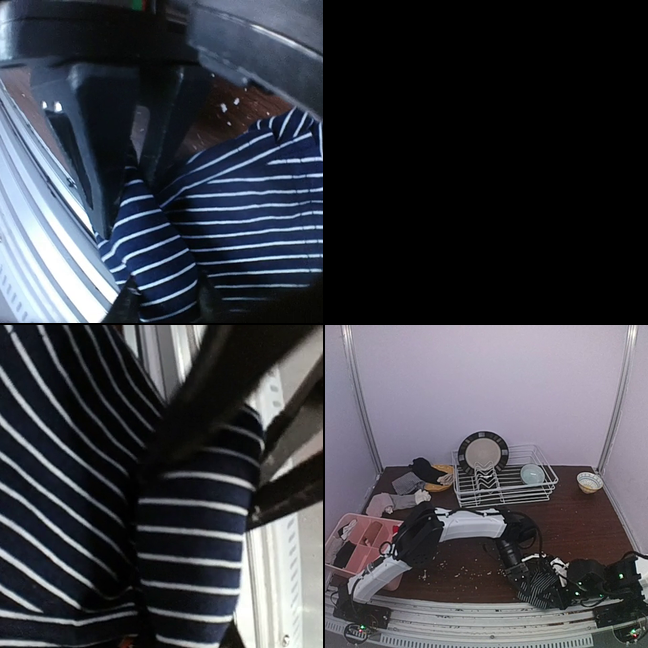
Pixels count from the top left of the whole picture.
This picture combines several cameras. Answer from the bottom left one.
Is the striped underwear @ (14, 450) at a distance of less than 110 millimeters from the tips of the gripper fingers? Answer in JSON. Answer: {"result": true}
